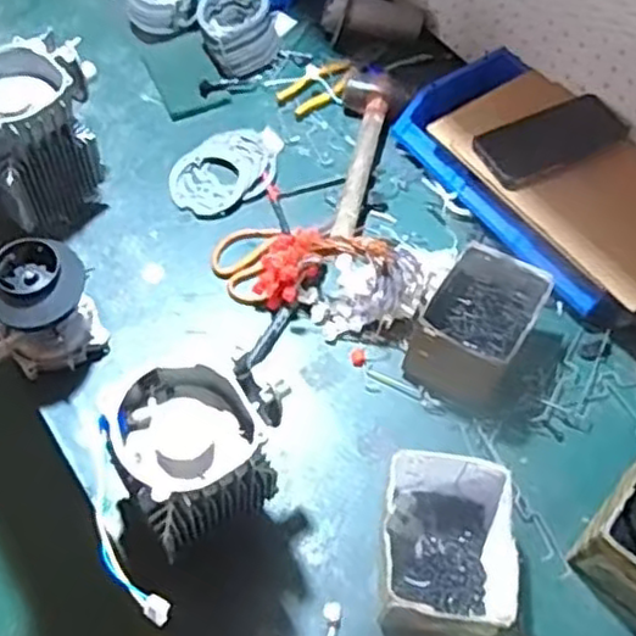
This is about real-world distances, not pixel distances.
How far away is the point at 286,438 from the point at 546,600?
300 millimetres

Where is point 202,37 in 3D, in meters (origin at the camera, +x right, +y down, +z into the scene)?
(-0.170, -0.409, 1.133)

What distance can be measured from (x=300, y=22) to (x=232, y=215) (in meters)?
0.38

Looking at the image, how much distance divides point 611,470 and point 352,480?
27.1 cm

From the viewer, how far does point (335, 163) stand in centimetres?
106.9

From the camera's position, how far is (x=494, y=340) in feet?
2.93

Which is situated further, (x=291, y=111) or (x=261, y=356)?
(x=291, y=111)

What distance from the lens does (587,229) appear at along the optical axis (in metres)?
0.92

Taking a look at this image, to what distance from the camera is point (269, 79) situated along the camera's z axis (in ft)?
3.74

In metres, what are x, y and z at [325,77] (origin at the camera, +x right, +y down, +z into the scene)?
(0.007, -0.342, 1.122)

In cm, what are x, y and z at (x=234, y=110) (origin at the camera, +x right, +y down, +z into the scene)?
(-12.1, -29.4, 110.5)

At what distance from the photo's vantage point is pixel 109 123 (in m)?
1.09

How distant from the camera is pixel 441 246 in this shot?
39.98 inches

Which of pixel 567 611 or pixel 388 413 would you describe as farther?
pixel 388 413

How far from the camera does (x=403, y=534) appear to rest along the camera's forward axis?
82.6cm

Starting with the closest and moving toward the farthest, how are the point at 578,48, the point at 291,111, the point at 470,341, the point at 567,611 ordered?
the point at 567,611 → the point at 470,341 → the point at 578,48 → the point at 291,111

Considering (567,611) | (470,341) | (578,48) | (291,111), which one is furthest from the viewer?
(291,111)

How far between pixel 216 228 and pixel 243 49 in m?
0.30

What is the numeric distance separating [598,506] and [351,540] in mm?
258

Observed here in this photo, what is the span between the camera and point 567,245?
3.024 feet

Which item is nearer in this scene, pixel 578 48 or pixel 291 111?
pixel 578 48

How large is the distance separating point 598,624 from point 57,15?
109.1 centimetres

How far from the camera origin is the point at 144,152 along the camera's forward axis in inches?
41.77
